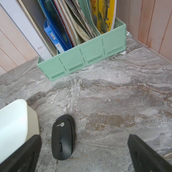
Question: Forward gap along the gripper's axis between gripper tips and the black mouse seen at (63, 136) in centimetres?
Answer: 9.3

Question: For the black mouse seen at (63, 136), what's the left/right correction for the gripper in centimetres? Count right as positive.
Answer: -5.4

